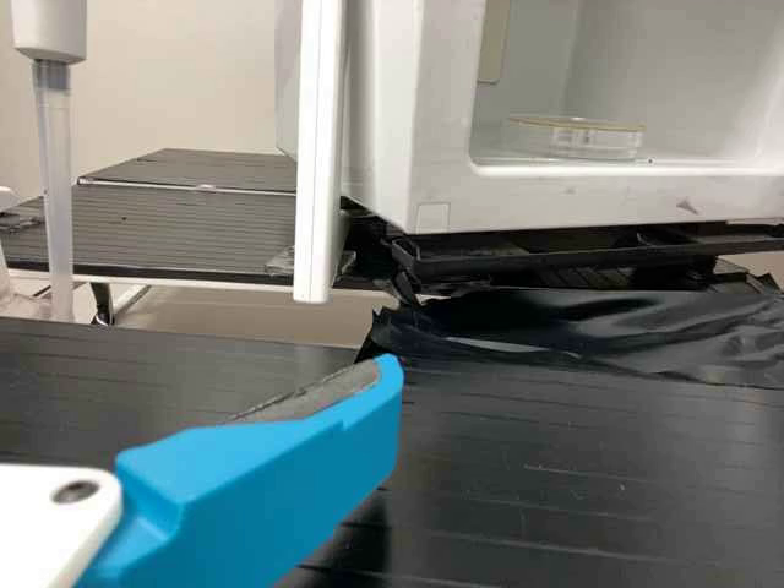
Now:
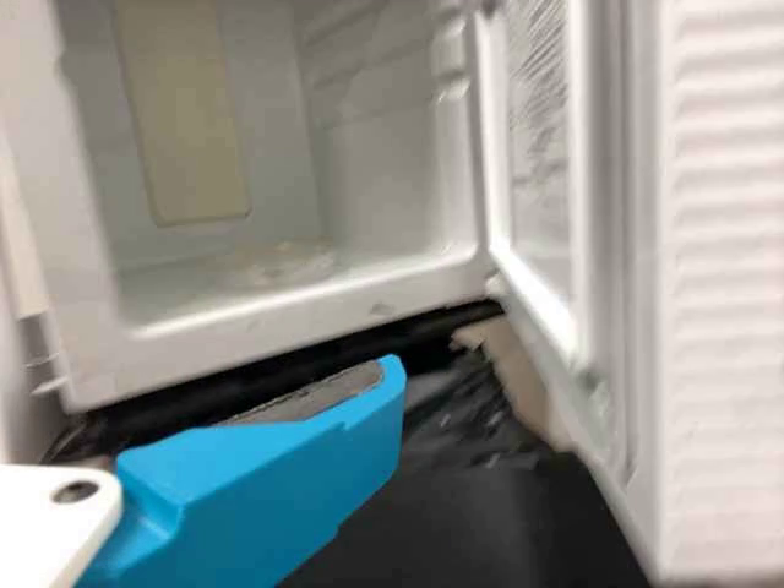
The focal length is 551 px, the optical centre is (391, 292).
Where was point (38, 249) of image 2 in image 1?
[424, 58]
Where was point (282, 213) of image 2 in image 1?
[528, 96]
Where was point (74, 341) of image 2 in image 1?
[425, 162]
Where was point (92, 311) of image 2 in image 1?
[448, 136]
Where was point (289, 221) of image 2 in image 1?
[533, 105]
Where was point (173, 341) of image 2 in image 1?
[502, 186]
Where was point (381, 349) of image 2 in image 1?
[655, 252]
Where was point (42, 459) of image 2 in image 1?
[338, 275]
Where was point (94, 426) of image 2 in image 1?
[397, 255]
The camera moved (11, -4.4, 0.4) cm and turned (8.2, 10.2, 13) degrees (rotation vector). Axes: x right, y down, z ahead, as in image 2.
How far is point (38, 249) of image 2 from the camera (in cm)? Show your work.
Same point in image 1: (424, 58)
Lens distortion: small
Without the rotation = (424, 58) rotated by (-8.2, -10.2, -13) degrees = (284, 153)
Disparity in x = 284 − 38 = 246 px
Pixels from centre = 284 − 391 = -107 px
Depth = (focal length × move right − pixels from centre × move ahead) / disparity = (551 × 11 − (-107) × 0.4) / 246 = (6061 − (-42.8)) / 246 = 6103.8 / 246 = 24.8 cm
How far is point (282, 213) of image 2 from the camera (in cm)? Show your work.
Same point in image 1: (528, 96)
Lens distortion: small
Without the rotation = (528, 96) rotated by (-8.2, -10.2, -13) degrees = (389, 171)
Disparity in x = 389 − 282 = 107 px
Pixels from centre = 389 − 391 = -2 px
Depth = (focal length × move right − pixels from centre × move ahead) / disparity = (551 × 11 − (-2) × 0.4) / 107 = (6061 − (-0.8)) / 107 = 6061.8 / 107 = 56.7 cm
